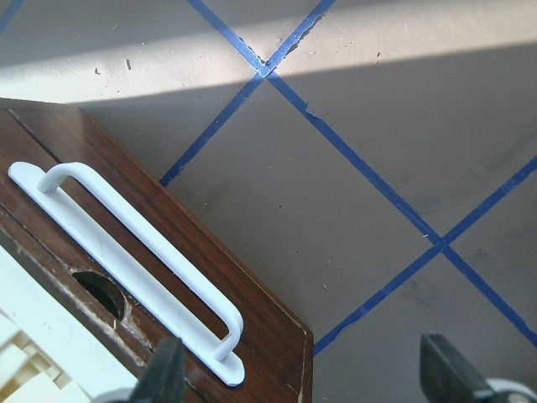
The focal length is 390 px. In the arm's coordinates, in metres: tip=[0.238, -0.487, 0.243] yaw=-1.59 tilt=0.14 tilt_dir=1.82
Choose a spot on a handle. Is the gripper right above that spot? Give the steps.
Handle: at (42, 186)
Where the gripper would land: (315, 227)
Offset right in the image ≈ -0.171 m
Offset up in the image ≈ 0.060 m
Image right, in the arm's axes = (cos(yaw), sin(yaw)) = (cos(-1.59), sin(-1.59)) = (-0.019, -1.000)
Image up, in the arm's axes = (-sin(yaw), cos(yaw)) = (1.000, -0.019)
Move = offset right × image right + offset up × image up = -0.171 × (-0.019, -1.000) + 0.060 × (1.000, -0.019) = (0.063, 0.170) m
Target = tip + move = (0.238, -0.487) + (0.063, 0.170) = (0.301, -0.317) m
Length of the move = √(0.063² + 0.170²) = 0.181 m
Lined up (within 0.02 m)? 0.181 ≥ 0.02, so no
